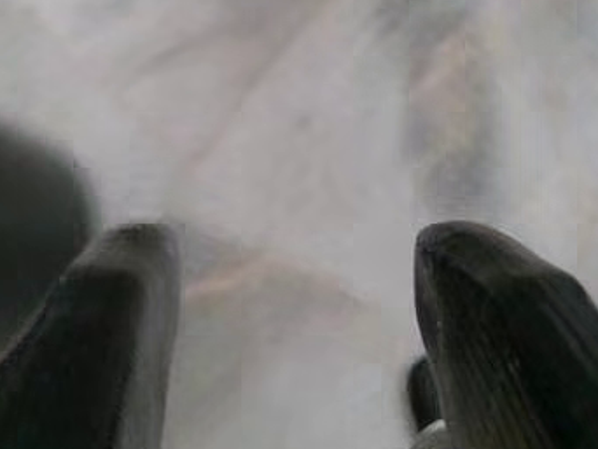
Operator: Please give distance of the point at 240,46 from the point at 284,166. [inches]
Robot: 4.8 inches.
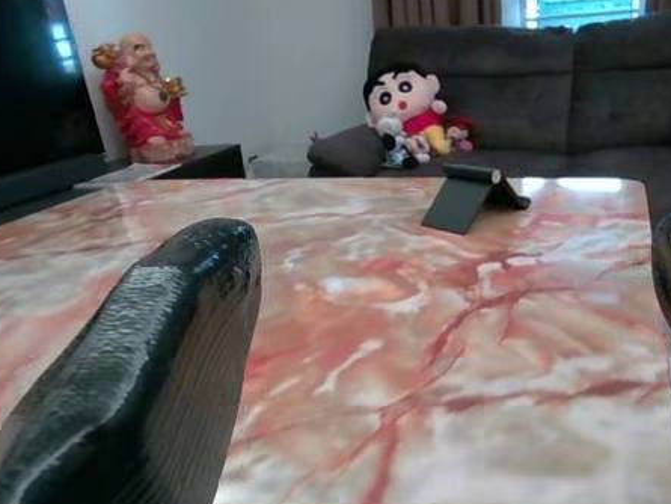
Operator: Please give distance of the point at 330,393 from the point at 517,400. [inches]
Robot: 4.6 inches.
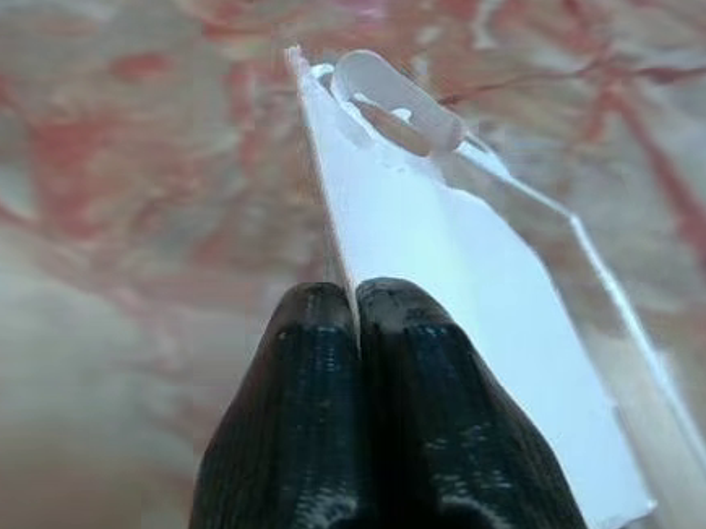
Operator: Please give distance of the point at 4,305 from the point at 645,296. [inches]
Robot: 7.5 inches.
